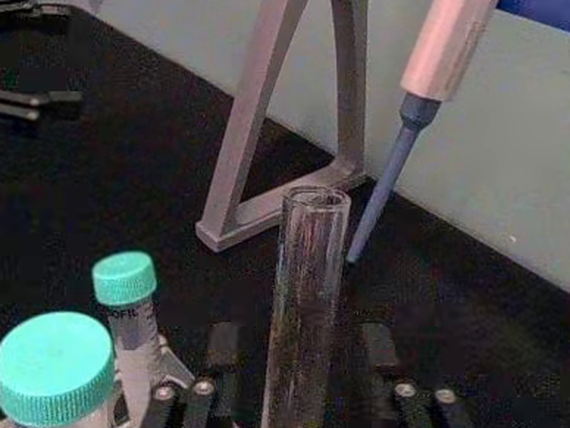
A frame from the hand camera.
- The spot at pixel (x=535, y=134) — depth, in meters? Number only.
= 0.398
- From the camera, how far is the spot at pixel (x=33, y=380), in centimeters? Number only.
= 16.5
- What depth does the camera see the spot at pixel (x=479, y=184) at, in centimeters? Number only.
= 44.5
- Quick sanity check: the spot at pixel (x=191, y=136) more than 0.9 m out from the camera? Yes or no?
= No
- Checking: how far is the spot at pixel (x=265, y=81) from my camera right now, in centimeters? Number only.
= 35.5
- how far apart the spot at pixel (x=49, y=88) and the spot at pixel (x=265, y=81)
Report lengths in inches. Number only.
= 13.5
